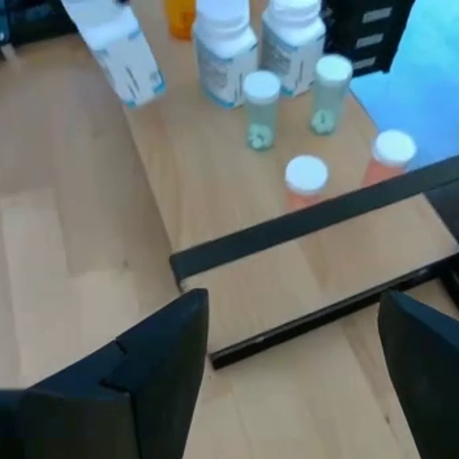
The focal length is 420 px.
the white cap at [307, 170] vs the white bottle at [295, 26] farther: The white bottle
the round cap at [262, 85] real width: 0.026 metres
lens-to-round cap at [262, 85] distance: 0.299 metres
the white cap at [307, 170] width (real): 0.026 metres
